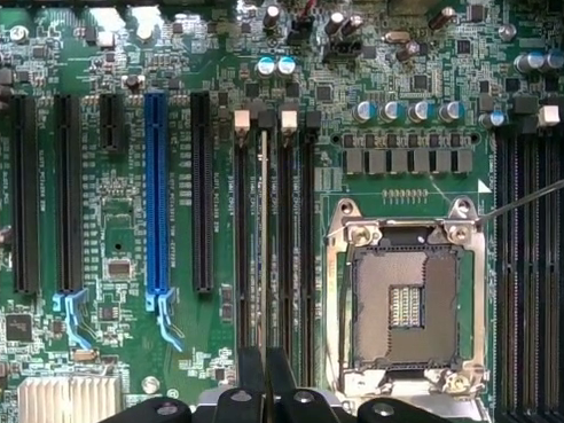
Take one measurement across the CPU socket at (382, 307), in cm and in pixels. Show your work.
Actual size ≈ 7.8 cm
Opposite edges: (323, 307), (485, 307)
Size in the image = 485 - 323 = 162 px
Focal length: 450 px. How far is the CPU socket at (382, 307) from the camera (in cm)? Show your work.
Depth = focal length × actual size / size in the image = 450 × 7.8 / 162 = 21.7 cm
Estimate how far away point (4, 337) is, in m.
0.21
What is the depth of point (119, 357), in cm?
21.2
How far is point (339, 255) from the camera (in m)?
0.21
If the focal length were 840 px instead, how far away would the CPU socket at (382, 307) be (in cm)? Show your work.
Depth = focal length × actual size / size in the image = 840 × 7.8 / 162 = 40.4 cm
